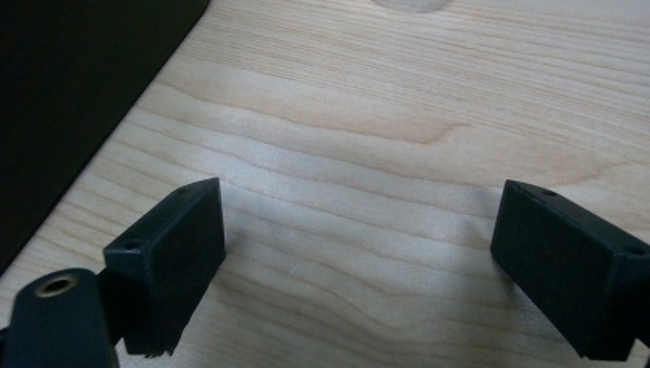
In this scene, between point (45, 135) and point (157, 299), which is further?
point (45, 135)

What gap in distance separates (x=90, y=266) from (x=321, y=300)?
0.224ft

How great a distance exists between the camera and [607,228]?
0.063 metres

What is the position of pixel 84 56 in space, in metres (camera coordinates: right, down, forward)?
(-0.073, -0.039, 0.101)

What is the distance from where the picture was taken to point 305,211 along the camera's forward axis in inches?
4.19

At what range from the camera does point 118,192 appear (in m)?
0.109

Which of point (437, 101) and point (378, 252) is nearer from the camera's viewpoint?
point (378, 252)

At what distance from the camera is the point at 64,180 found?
0.106 metres

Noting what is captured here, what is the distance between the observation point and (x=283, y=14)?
0.493 ft

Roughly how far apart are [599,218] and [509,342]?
42 mm

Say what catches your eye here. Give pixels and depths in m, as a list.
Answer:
- tray wall [65,92]: 0.099 m

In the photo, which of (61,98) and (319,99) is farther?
(319,99)

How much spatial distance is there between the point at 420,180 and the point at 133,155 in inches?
3.87

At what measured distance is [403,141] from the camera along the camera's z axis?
0.388 ft

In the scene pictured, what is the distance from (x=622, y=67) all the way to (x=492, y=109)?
0.061m

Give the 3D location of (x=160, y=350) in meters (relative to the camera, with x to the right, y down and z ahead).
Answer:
(-0.030, 0.031, 0.062)

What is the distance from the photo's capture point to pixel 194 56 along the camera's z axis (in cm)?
13.8

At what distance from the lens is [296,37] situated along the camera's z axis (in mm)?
143
